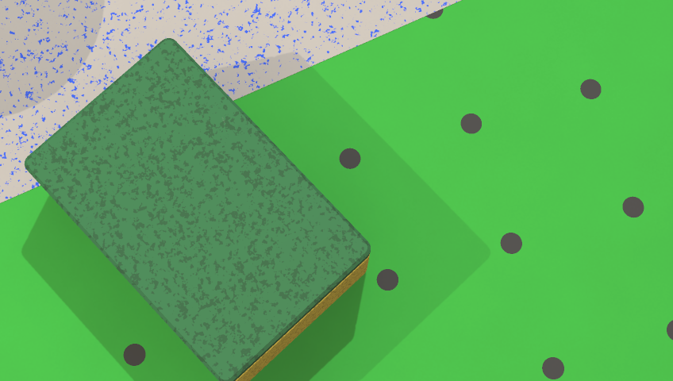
The estimated depth of the sponge at <201, 213> from the camera is 14.1 inches.
The camera is separated from the spot at pixel <174, 174> by 14.2 inches.
Seen from the camera, the spot at pixel <359, 242> lies at a depth of 14.0 inches.
